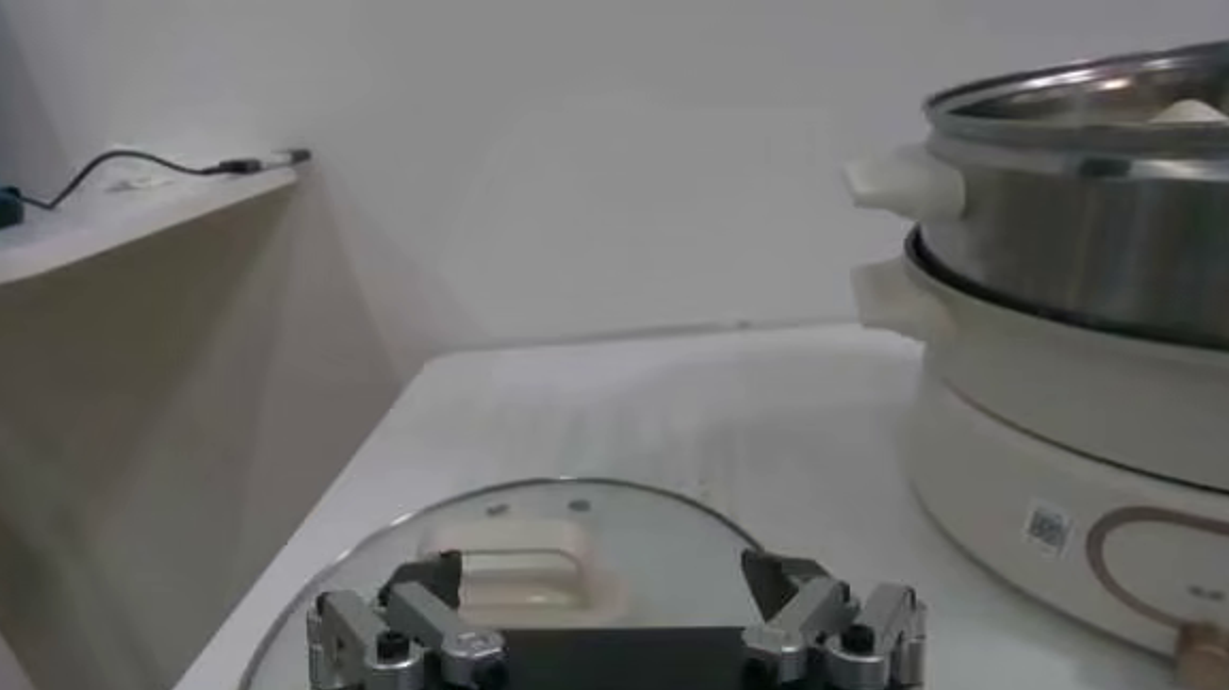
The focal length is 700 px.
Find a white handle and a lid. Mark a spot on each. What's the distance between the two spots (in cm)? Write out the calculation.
White handle: pixel (897, 309), depth ≈ 34.3 cm
Lid: pixel (591, 554), depth ≈ 32.9 cm
Gap across the image ≈ 19.1 cm
Depth gap = 34.3 - 32.9 = 1.4 cm
Total distance = sqrt(gap across the image^2 + depth gap^2) = sqrt(19.1^2 + 1.4^2) = 19.2 cm
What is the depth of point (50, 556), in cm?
94.8
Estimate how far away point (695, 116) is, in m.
0.62
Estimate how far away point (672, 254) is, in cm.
67.5
